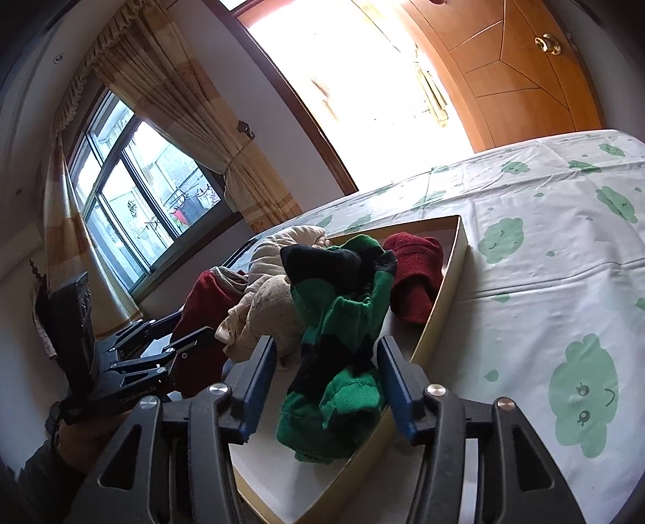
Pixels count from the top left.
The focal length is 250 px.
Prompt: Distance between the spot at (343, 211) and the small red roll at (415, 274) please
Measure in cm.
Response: 38.6 cm

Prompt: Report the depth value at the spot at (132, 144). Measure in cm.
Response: 115.2 cm

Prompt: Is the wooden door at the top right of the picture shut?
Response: No, the door is standing open.

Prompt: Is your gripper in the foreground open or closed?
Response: Your gripper is open, with its two black jaws apart.

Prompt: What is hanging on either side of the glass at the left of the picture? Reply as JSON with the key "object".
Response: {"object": "curtains"}

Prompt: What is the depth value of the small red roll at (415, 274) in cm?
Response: 16.1 cm

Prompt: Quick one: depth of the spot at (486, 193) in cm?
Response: 25.6 cm

